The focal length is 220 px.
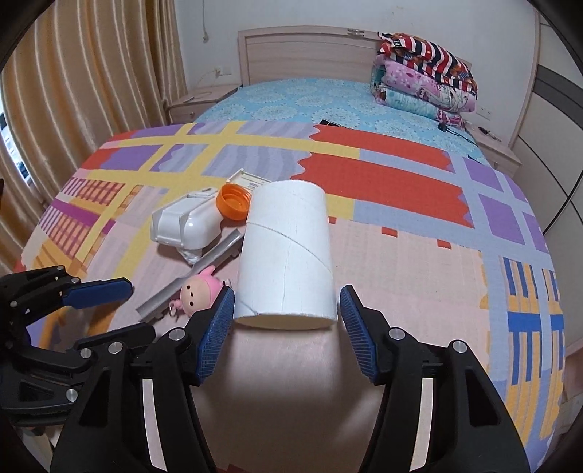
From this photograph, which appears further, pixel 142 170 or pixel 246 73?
pixel 246 73

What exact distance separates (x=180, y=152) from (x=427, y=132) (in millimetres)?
1102

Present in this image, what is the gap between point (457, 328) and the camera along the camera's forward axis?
0.114 meters

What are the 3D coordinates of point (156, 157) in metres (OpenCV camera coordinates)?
(-0.184, -0.110, 0.252)

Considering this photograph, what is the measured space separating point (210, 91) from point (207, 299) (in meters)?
2.001

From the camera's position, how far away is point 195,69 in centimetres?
146.8

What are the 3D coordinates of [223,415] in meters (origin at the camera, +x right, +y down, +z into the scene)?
(-0.039, 0.102, 0.094)

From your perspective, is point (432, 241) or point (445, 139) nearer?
point (432, 241)

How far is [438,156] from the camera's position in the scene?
22.8 centimetres

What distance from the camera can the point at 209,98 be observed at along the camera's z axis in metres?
1.391

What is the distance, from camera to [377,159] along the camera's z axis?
0.723 feet

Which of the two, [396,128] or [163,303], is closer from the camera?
[163,303]

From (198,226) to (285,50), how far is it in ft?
5.897

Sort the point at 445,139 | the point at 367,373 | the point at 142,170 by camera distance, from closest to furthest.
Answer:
1. the point at 367,373
2. the point at 142,170
3. the point at 445,139

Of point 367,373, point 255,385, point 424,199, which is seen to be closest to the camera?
point 367,373

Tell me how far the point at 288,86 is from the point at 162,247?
1.537 meters

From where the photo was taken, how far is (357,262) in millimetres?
151

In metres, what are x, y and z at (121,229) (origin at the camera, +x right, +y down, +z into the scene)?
(-0.172, -0.009, 0.180)

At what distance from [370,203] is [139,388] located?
199mm

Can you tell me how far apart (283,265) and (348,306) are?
4.0 cm

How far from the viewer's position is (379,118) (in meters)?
0.911

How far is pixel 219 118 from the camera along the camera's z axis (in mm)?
967

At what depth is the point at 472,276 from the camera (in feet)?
0.441
